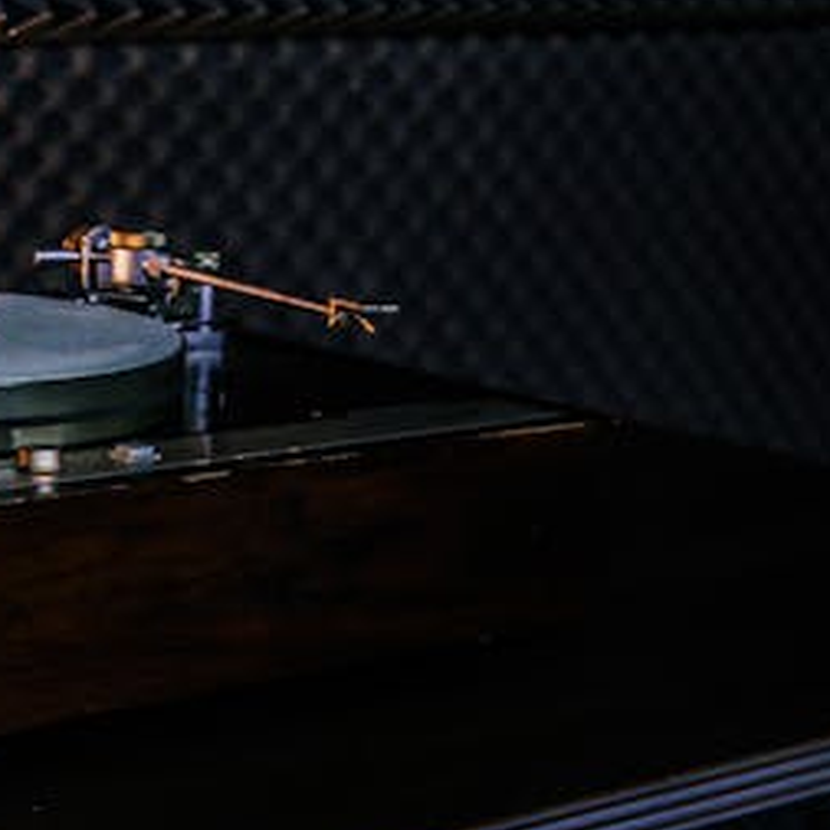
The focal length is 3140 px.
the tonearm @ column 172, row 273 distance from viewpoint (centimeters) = 179
